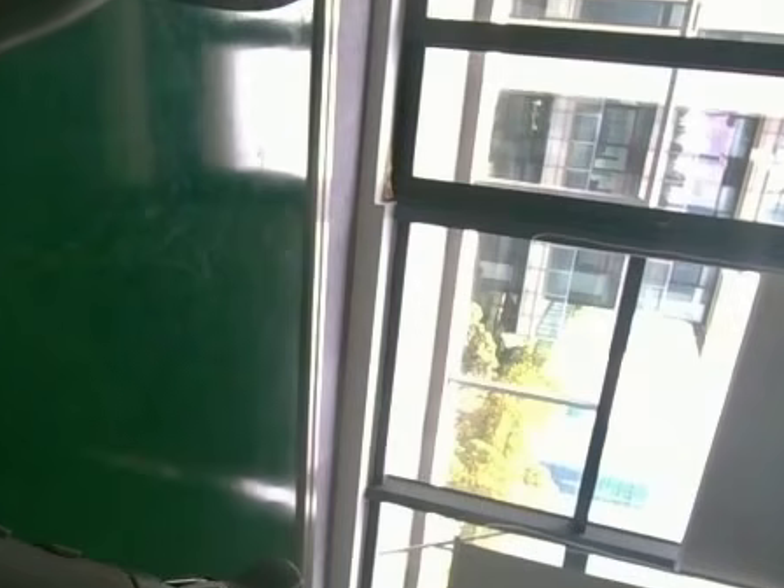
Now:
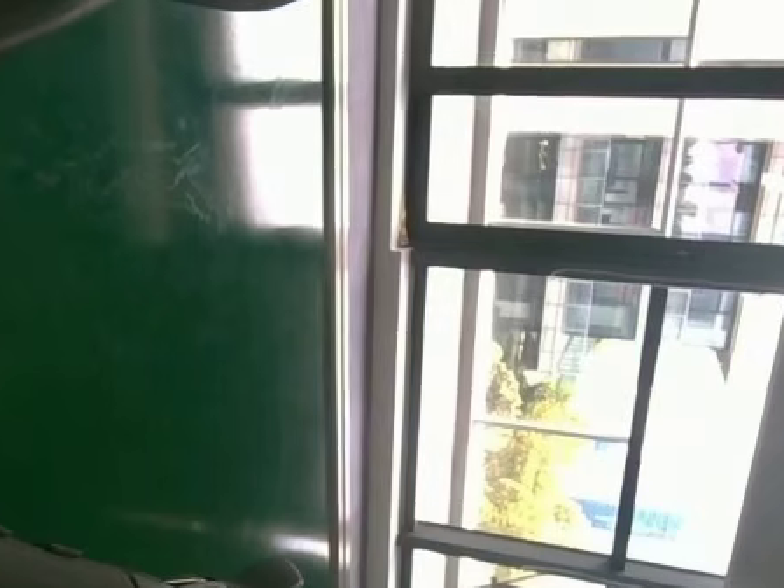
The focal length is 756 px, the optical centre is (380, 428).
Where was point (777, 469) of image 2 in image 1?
[740, 444]
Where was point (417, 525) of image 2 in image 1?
[385, 479]
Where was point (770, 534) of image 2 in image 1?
[728, 506]
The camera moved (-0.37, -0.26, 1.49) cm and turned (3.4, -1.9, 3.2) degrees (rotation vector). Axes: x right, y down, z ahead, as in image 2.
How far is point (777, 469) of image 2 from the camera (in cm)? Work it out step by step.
Match in image 1: (740, 444)
Lens distortion: small
With the camera's turn undone = (740, 444) rotated by (-3.4, 1.9, -3.2) degrees = (774, 468)
Parallax in x = 774 - 777 = -3 px, too small to triangulate
Estimated depth ≈ 220.7 cm
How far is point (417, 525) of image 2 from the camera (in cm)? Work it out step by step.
Match in image 1: (385, 479)
Lens distortion: small
With the camera's turn undone = (385, 479) rotated by (-3.4, 1.9, -3.2) degrees = (414, 523)
Parallax in x = 414 - 417 = -3 px, too small to triangulate
Estimated depth ≈ 293.4 cm
